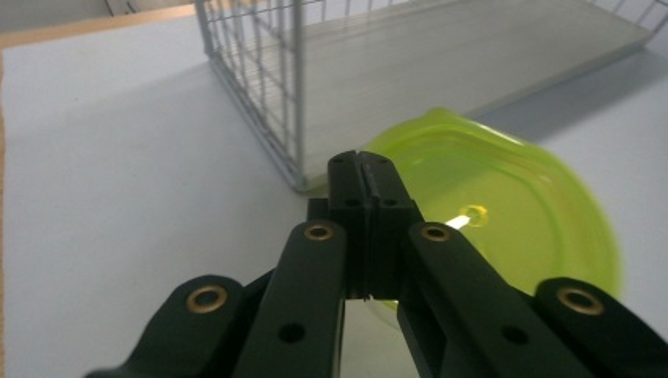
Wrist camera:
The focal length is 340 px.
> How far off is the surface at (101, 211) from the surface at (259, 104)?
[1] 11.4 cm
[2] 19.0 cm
1
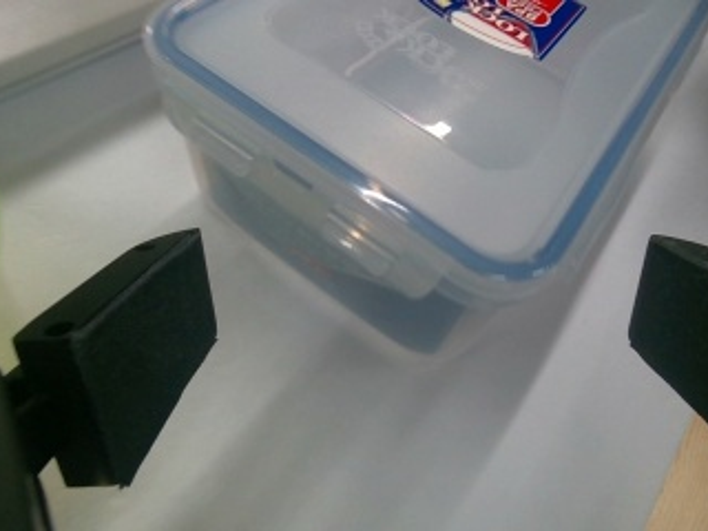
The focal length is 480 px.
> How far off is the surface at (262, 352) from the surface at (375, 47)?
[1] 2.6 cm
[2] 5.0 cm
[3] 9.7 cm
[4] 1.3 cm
3
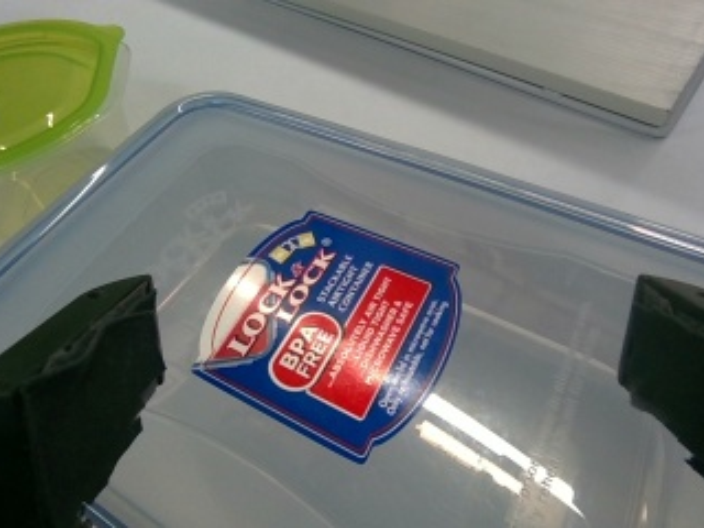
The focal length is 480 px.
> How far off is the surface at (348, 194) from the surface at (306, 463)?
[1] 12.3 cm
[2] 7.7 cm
1
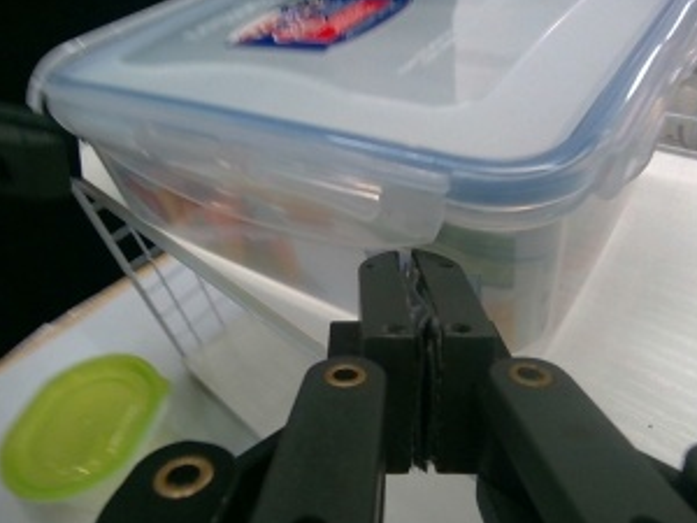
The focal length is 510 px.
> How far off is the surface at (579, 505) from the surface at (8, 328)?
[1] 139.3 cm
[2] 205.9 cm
1
